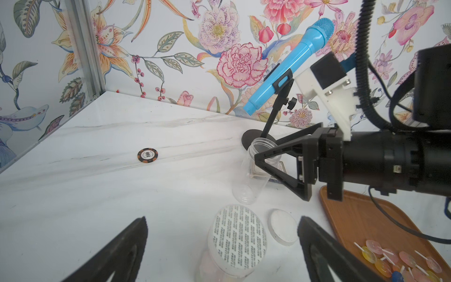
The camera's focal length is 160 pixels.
How far above or below the gripper's pointing line does the sealed jar located at [238, 241] sit in the in-hand camera? I need it in m. -> down: 0.053
Looking at this frame, should the TCP go left to align with the sealed jar located at [238, 241]? (Y/N) -> N
Teleop check — nudging the hand 0.035 metres forward, would it still be short of the sealed jar located at [238, 241]? (Y/N) -> N
